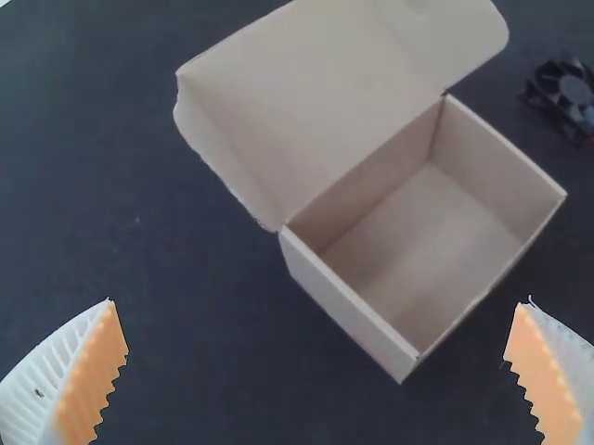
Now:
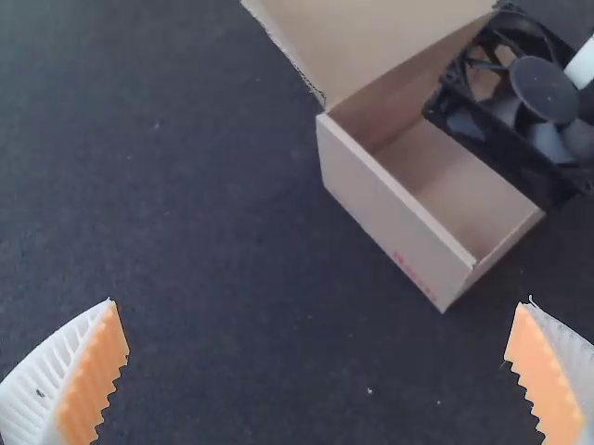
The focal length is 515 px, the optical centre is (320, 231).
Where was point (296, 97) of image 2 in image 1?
hidden
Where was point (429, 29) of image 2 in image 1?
[379, 128]
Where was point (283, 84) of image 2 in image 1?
hidden
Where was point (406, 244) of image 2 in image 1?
[362, 332]
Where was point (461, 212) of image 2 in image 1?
[415, 292]
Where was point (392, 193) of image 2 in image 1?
[345, 296]
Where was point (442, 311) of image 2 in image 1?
[399, 383]
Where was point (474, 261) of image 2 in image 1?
[417, 354]
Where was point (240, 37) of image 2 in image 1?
hidden
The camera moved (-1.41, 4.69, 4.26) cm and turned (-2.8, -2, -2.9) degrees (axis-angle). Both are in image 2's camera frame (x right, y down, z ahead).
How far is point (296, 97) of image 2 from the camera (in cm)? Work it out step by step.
Same point in image 1: hidden, so can't triangulate
Depth ≈ 41.1 cm
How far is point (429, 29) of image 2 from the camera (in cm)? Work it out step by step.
Same point in image 1: (379, 128)
Lens distortion: too large to triangulate
Depth ≈ 31.2 cm
